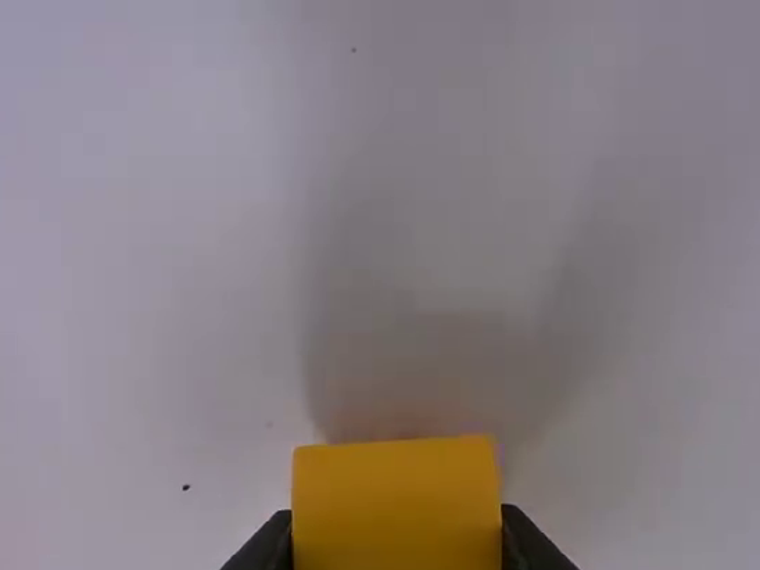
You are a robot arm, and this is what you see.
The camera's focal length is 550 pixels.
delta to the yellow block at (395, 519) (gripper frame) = left 0.1 centimeters / up 1.5 centimeters / back 1.0 centimeters
